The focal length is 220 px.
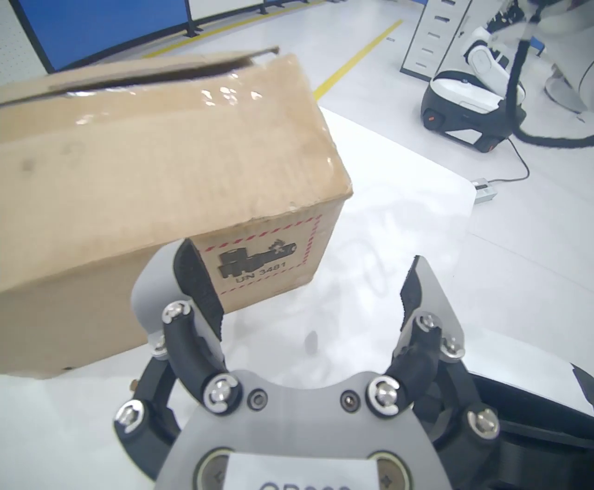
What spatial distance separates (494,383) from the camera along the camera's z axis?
0.485m

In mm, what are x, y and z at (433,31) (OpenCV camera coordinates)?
(1230, -2033, 1925)

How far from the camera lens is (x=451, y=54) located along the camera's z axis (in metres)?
1.963

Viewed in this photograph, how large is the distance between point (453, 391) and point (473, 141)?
2.115 m

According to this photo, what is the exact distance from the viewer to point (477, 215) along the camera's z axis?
1.248 metres

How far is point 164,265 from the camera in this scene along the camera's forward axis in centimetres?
8.7

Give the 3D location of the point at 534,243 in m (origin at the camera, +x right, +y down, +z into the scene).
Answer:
(1.344, -0.008, 1.201)

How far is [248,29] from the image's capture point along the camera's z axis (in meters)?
2.424

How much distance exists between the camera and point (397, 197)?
0.390m

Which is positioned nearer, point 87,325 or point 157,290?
point 157,290

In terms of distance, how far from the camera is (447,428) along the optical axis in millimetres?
65

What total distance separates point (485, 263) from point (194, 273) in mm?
1394

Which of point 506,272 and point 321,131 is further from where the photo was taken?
point 506,272

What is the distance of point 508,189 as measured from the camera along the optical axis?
4.642 feet

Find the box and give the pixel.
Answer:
(139,163)

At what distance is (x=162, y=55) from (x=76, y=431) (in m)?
2.676

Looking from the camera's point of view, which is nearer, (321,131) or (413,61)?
(321,131)

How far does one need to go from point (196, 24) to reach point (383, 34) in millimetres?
2538
